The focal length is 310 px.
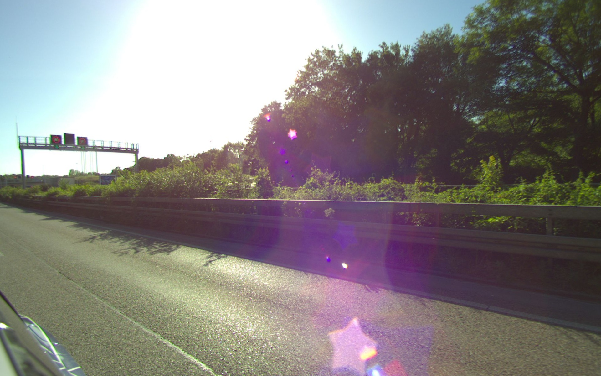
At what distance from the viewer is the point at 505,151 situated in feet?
74.9

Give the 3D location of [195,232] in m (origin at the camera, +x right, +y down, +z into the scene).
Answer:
(-3.35, 1.48, 10.45)

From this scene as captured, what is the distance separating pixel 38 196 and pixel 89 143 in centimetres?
2070

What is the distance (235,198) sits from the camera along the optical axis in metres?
11.3

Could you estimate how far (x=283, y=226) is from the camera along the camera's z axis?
788 centimetres

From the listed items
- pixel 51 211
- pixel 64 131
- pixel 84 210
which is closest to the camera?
pixel 84 210

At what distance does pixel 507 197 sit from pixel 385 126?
67.5 feet

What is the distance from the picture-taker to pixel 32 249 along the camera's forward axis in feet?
27.8

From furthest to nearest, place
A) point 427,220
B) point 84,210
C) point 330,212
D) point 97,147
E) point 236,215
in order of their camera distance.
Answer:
point 97,147
point 84,210
point 236,215
point 330,212
point 427,220

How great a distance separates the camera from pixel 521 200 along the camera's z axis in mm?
5695

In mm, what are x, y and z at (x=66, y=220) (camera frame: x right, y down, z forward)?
(-12574, 1794, 17121)

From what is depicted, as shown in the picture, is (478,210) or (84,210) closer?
(478,210)

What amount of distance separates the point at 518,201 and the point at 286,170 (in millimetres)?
41495

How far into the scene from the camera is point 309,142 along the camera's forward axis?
3926cm

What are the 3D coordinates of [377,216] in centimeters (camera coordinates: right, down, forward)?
(181, 64, 692)

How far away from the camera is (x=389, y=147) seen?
29.7m

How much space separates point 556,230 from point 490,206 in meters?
1.04

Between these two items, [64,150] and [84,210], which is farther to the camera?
[64,150]

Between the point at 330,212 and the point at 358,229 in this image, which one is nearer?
the point at 358,229

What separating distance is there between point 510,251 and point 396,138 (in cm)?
2412

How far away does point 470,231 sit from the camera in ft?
16.5

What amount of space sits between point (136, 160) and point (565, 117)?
5875 centimetres

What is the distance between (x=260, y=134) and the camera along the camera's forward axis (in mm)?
54388
